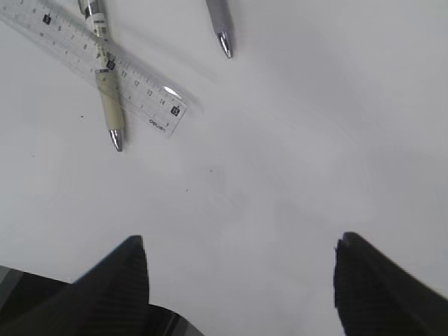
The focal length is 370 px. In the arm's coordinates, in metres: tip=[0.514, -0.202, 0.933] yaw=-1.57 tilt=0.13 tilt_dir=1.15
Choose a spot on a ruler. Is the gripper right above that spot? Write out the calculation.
Ruler: pixel (113, 72)
Where the gripper would land: (259, 128)
Gap right in the picture ≈ -0.095 m
Gap up in the picture ≈ 0.037 m
Picture right, in the arm's axes = (cos(yaw), sin(yaw)) = (cos(-1.57), sin(-1.57)) = (0.001, -1.000)
Picture up, in the arm's axes = (-sin(yaw), cos(yaw)) = (1.000, 0.001)
Move = gap right * picture right + gap up * picture up = -0.095 * (0.001, -1.000) + 0.037 * (1.000, 0.001) = (0.037, 0.095) m
Target = tip + move = (0.514, -0.202) + (0.037, 0.095) = (0.551, -0.107) m
Distance to move = sqrt(0.037^2 + 0.095^2) = 0.102 m
Lined up (within 0.02 m)? 0.102 >= 0.02, so no
